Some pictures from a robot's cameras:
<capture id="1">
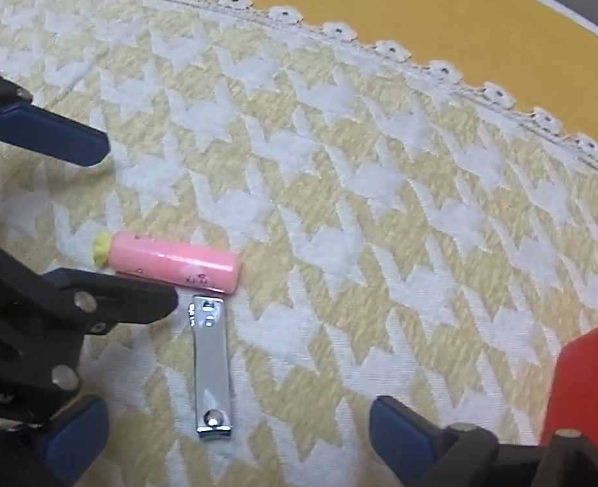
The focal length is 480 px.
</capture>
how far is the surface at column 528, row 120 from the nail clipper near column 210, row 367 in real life approx. 23.6cm
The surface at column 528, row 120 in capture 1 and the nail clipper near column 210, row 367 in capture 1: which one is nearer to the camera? the nail clipper near column 210, row 367 in capture 1
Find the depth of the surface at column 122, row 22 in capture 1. approx. 27.5cm
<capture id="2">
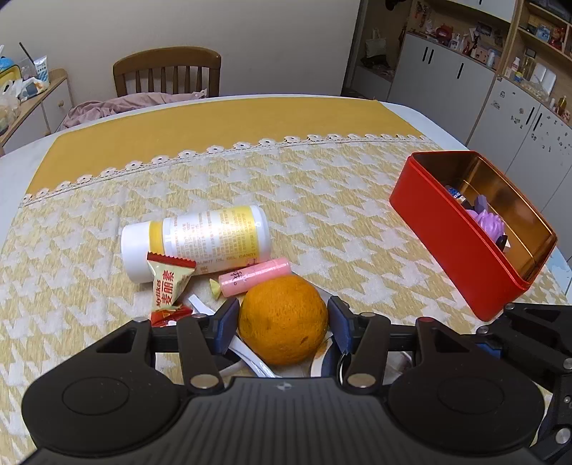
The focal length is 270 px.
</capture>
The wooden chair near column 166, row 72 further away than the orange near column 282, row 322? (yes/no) yes
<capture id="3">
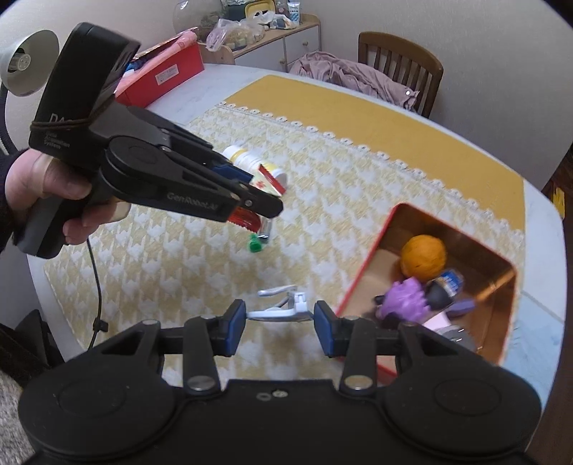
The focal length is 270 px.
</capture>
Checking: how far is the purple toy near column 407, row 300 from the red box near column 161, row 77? approx. 80.6cm
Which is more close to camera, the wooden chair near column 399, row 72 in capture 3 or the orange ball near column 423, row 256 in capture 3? the orange ball
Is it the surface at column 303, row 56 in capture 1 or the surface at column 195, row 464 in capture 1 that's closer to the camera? the surface at column 195, row 464 in capture 1
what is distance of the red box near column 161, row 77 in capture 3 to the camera approx. 60.5cm
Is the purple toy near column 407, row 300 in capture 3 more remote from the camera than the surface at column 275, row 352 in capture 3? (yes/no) no
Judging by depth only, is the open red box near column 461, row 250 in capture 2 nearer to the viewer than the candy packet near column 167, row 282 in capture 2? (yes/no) no
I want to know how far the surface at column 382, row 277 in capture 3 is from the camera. approx. 30.6cm
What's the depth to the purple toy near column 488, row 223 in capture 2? approx. 21.5cm
